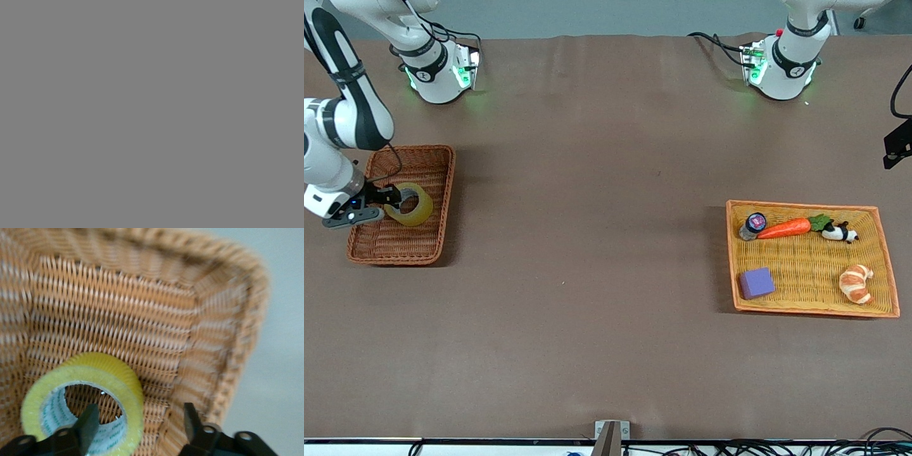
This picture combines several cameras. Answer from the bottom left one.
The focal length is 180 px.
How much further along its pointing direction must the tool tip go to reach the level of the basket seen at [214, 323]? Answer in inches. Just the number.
0.7
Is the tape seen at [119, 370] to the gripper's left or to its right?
left
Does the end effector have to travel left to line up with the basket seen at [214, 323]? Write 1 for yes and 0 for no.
0
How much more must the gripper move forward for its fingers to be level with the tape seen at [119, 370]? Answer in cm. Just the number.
2.0
